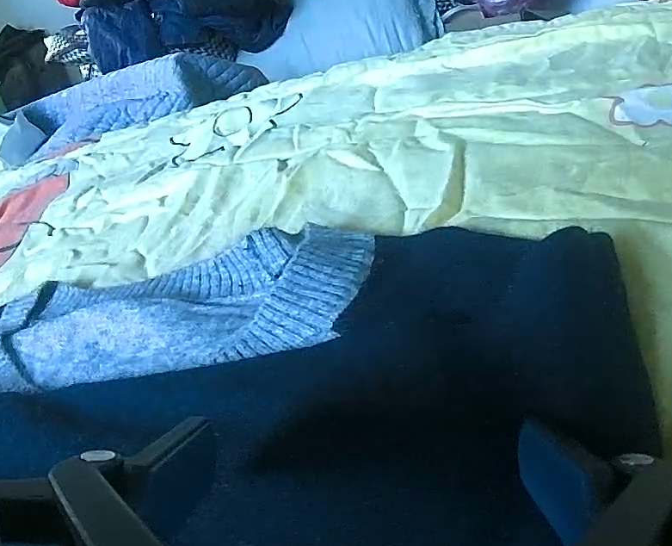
What's the distance from my viewpoint to the navy sweater at x=400, y=357?

I'd estimate 7.2 in.

hey which is further back, the surface at x=570, y=298 or the surface at x=57, y=271

The surface at x=57, y=271 is the farther one.

Camera distance of the surface at x=38, y=257?

I'd say 14.5 in.

